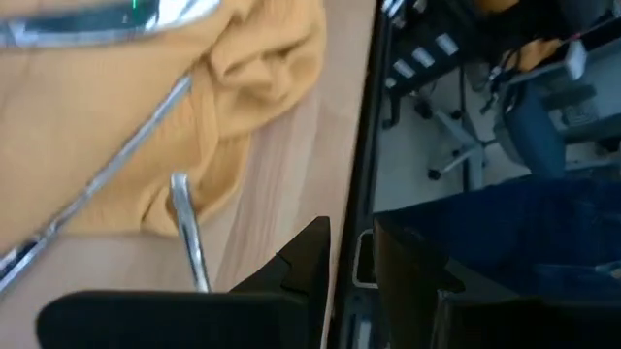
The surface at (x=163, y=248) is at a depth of 17.7 centimetres.
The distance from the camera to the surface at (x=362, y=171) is 28.9 centimetres.
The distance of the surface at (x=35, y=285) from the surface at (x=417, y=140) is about 184.1 centimetres.
